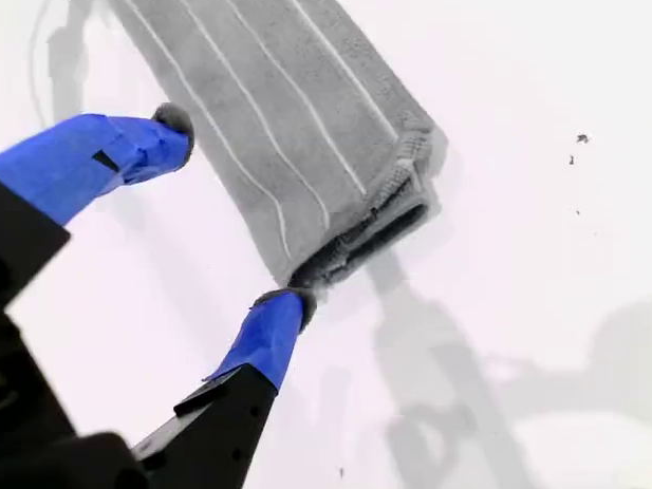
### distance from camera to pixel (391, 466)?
The depth is 223 millimeters.

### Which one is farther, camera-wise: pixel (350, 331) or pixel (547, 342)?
The more distant is pixel (350, 331).

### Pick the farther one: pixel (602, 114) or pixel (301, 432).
Probably pixel (301, 432).

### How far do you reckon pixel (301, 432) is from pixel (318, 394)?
Looks like 21 millimeters.

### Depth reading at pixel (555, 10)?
Depth: 185 millimeters.

